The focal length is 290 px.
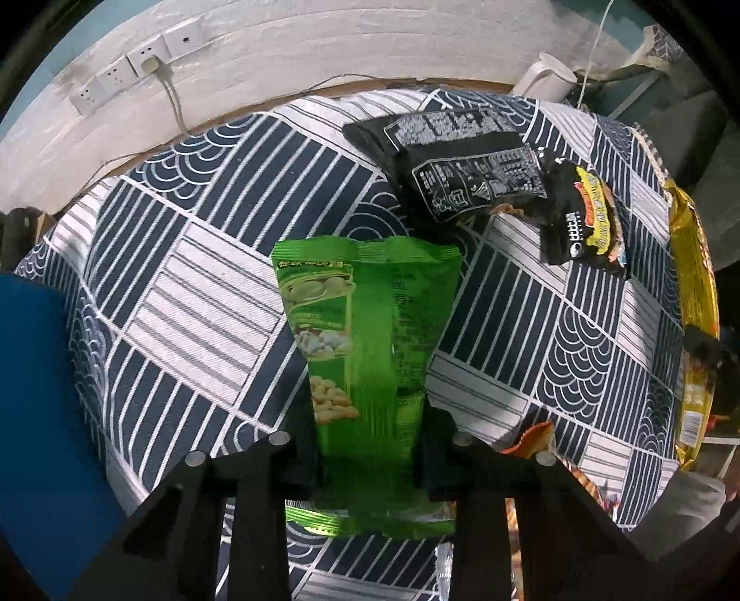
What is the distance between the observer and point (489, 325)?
0.153 metres

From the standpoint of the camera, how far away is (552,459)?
0.063 m

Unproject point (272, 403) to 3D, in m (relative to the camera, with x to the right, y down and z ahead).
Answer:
(-0.046, 0.044, 0.125)

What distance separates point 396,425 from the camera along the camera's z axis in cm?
8.3

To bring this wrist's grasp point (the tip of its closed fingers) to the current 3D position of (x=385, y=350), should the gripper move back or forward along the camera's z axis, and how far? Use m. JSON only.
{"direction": "back", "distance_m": 0.046}

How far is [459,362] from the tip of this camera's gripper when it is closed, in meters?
0.053

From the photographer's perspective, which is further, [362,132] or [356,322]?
[362,132]

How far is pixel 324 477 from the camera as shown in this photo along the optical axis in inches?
3.17

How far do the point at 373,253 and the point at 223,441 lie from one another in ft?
0.369

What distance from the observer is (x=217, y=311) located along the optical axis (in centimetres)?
12.5

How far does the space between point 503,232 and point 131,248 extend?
0.224m

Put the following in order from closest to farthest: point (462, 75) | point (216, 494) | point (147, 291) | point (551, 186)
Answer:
point (216, 494) < point (147, 291) < point (551, 186) < point (462, 75)

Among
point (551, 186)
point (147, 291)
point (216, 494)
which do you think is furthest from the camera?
point (551, 186)

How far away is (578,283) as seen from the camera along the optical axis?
6.59 inches

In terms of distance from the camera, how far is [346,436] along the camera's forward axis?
83mm

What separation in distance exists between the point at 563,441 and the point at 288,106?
0.278 meters

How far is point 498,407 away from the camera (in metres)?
0.147

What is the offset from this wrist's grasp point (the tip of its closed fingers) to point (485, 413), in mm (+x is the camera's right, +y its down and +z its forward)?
(67, 24, 14)

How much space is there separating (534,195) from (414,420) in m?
0.128

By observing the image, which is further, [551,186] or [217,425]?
[551,186]

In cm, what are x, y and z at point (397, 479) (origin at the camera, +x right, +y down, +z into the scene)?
(0.9, 5.5, 8.1)

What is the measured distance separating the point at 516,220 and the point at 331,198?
0.394 ft

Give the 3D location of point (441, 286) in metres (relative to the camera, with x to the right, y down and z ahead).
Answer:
(0.024, -0.008, 0.091)

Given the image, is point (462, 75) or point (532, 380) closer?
point (532, 380)

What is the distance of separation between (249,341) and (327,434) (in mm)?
67

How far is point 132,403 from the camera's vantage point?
0.343 ft

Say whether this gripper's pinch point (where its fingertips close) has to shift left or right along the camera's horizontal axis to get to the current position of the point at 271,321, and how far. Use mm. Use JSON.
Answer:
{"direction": "left", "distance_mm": 46}
